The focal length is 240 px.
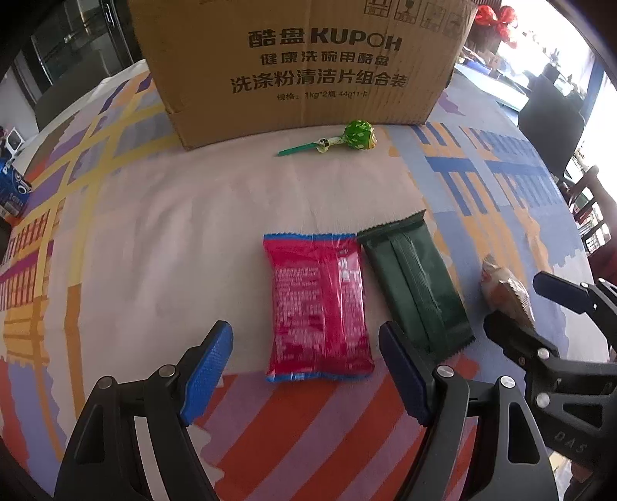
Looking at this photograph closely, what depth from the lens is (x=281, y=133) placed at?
0.18 metres

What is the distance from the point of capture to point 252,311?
0.13 metres

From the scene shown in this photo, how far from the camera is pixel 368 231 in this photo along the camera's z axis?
0.423 feet

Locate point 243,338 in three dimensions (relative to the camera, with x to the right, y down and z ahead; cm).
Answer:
(-3.4, 4.2, 12.3)

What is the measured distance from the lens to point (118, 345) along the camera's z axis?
115mm

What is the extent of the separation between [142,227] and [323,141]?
0.15 metres

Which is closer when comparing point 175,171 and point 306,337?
point 306,337

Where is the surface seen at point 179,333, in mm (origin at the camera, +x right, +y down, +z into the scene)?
(-74, 42, 122)

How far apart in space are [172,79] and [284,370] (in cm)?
18.8

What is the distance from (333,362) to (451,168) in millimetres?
190

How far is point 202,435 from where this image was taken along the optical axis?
101 millimetres

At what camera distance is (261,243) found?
14.2 cm

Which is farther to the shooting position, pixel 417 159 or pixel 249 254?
pixel 417 159

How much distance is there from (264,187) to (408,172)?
0.368ft

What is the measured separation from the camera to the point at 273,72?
0.12m

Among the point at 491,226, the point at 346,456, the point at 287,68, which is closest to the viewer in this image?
the point at 346,456

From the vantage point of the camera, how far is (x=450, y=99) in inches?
8.90
